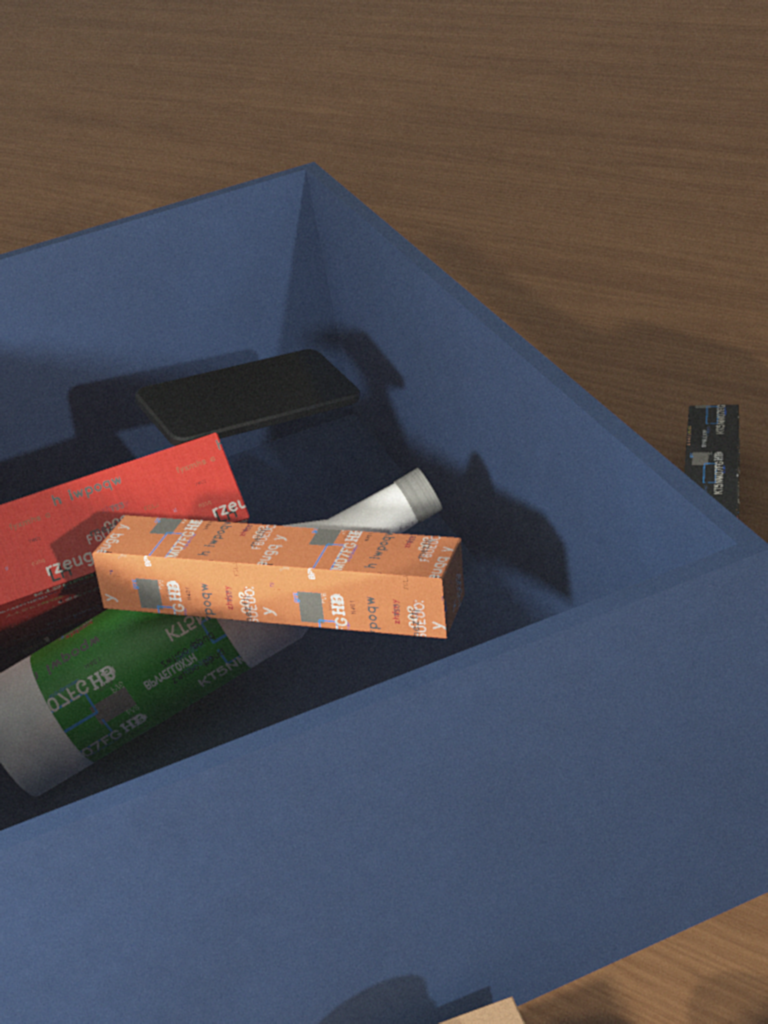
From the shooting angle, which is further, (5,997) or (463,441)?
(463,441)

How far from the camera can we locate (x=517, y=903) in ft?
2.194

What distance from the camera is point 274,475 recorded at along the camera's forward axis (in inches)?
45.12

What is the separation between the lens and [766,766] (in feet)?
2.261

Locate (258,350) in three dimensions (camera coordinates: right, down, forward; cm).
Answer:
(-10.0, -12.9, 114.6)

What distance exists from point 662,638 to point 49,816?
26.6 centimetres

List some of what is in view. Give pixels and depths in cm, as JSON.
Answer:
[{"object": "box", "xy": [283, 575], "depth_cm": 78.3}, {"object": "bottle", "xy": [151, 663], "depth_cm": 83.9}]

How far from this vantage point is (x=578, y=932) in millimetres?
696

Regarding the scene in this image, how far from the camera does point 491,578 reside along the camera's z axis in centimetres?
99.0

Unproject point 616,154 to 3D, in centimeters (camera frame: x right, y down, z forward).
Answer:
(26.0, -39.9, 159.7)

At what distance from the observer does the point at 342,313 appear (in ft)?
3.709

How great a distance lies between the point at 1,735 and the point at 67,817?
30.2 centimetres

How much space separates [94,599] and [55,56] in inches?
63.09

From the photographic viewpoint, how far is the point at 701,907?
0.724 meters

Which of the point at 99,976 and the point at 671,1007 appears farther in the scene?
the point at 671,1007

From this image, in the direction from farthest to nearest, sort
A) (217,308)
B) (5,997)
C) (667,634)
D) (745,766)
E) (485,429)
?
(217,308) > (485,429) > (745,766) > (667,634) > (5,997)

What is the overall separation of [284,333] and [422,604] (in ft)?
1.437

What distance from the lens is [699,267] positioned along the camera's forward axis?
1.337 m
